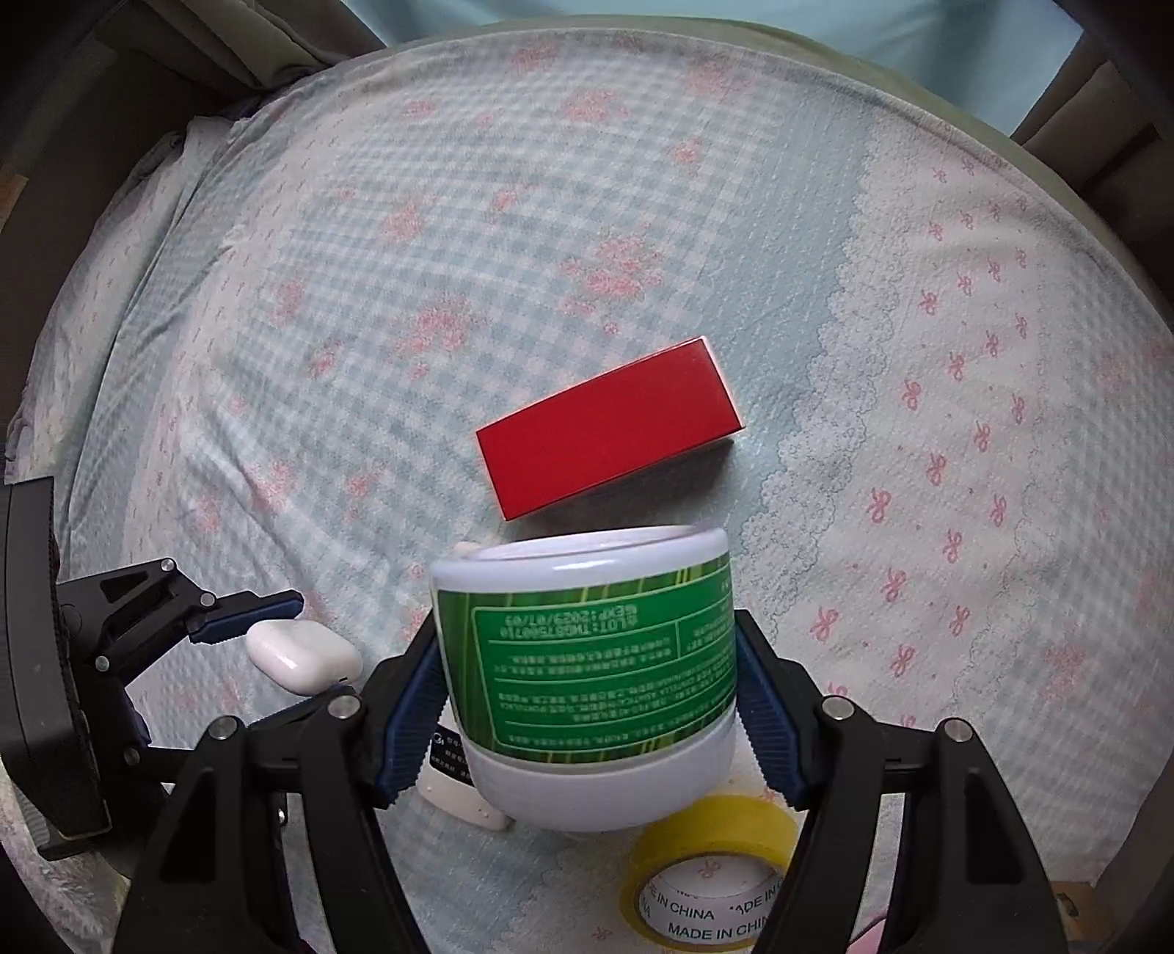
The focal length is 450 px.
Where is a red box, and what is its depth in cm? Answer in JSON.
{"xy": [662, 405], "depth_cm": 17.1}
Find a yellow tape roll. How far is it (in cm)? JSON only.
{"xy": [706, 869], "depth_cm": 18.3}
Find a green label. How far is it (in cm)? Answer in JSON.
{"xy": [617, 671], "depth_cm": 7.2}
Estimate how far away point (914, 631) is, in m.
0.170
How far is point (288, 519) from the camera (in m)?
0.252
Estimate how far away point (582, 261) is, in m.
0.222
